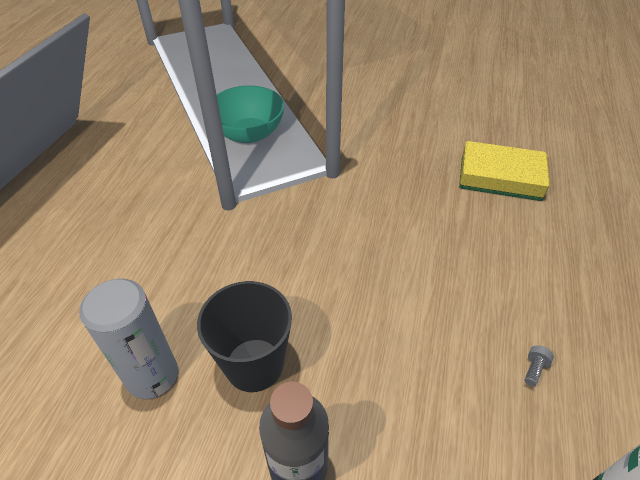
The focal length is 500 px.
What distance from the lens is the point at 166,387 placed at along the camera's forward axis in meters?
0.494

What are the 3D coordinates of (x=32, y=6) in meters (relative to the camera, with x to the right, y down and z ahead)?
(-0.622, -0.505, 1.084)

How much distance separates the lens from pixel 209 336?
47.2 cm

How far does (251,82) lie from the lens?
0.861 meters

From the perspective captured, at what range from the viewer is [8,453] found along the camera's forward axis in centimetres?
46.2

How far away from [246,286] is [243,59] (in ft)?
1.878

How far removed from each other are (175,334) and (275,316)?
126mm

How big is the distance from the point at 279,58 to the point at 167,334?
59.5cm

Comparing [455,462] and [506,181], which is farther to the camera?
[506,181]

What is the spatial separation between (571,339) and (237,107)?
0.561 meters

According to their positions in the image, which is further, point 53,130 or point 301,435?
point 53,130

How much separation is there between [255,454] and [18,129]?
51.1cm

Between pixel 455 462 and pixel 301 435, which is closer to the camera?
pixel 301 435

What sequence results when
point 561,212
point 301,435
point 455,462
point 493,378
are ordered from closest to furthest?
1. point 301,435
2. point 455,462
3. point 493,378
4. point 561,212

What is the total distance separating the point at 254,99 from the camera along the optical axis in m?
0.779

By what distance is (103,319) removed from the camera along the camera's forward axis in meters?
0.401

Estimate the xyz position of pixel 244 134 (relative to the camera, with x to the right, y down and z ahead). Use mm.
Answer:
(-106, -148, 704)

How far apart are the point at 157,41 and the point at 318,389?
30.06 inches

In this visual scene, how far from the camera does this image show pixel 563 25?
1.017 meters

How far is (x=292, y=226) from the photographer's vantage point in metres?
0.651

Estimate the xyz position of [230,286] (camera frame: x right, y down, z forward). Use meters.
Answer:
(-0.086, 0.044, 0.479)

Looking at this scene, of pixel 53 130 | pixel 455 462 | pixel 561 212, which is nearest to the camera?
pixel 455 462

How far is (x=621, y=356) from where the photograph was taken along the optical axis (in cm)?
52.6
